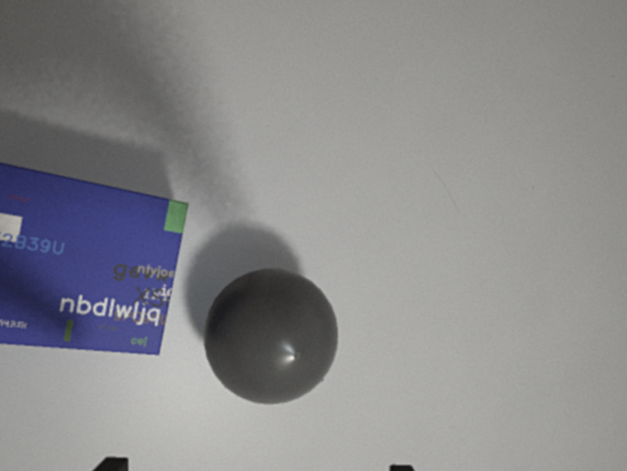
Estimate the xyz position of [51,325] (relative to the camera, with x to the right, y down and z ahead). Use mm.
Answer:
(-102, 35, 175)

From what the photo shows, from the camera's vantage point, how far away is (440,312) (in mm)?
311

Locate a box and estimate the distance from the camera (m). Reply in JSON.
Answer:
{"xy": [46, 260], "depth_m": 0.173}

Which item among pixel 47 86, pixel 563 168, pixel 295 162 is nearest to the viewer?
pixel 47 86

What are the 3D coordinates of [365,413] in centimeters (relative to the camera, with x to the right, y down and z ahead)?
(3.4, 11.7, 29.2)

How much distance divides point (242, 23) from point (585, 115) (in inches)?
10.70

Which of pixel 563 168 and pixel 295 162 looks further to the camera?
pixel 563 168

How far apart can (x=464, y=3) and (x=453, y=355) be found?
235 mm

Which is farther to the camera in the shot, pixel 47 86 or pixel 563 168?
pixel 563 168

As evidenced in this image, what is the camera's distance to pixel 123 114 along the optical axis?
221mm

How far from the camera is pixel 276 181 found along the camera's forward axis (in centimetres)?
25.5

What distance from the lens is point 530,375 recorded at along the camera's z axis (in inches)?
13.92

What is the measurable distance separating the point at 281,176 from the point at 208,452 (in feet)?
0.529

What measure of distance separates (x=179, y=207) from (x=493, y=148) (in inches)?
8.94

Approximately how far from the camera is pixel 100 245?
0.180 metres

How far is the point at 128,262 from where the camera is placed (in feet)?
0.606

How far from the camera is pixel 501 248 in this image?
1.081 feet

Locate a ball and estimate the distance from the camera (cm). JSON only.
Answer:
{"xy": [270, 336], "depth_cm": 19.2}

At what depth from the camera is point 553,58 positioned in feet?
1.098
